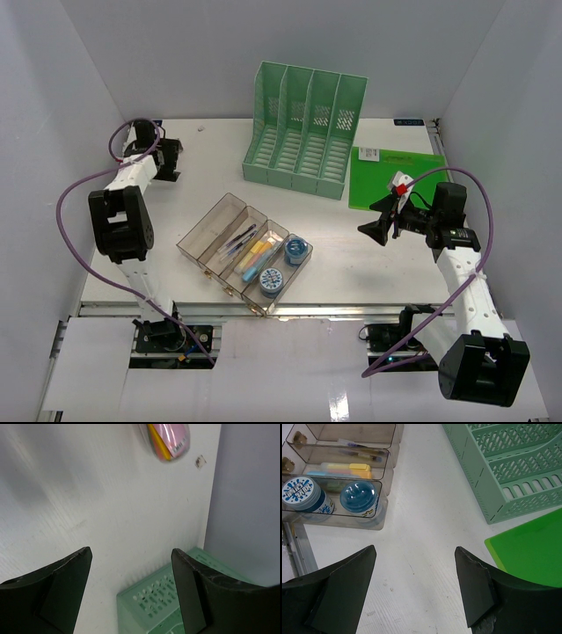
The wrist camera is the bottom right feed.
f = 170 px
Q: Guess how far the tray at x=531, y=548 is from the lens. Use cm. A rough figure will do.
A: 33
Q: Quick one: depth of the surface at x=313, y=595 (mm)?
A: 65
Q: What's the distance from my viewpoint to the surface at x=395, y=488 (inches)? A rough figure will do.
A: 15
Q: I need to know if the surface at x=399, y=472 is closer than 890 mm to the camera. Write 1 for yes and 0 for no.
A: 1
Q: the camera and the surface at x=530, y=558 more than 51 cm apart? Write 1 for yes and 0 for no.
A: 0
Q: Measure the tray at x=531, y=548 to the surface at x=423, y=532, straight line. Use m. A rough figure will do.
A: 0.21
